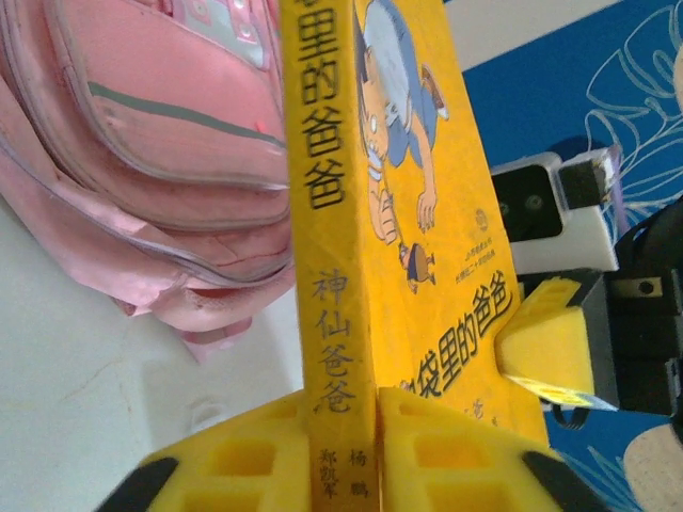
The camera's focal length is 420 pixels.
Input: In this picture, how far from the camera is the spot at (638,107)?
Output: 54.9 cm
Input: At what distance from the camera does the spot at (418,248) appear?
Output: 13.2 cm
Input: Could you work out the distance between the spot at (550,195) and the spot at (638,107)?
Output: 47.5 cm
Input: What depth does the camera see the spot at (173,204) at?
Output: 29.7 cm
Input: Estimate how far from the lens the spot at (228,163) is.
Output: 32.7 cm
